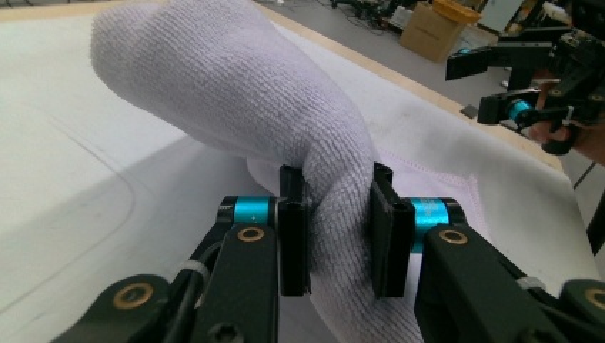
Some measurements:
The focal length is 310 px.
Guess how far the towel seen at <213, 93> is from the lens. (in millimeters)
About 95 mm

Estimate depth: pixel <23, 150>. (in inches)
About 6.8 in

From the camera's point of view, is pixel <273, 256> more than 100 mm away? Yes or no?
No

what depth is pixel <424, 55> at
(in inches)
About 112.4 in

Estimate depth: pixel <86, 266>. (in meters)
About 0.138 m

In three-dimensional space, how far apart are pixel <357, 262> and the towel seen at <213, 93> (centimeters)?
About 6.6 cm

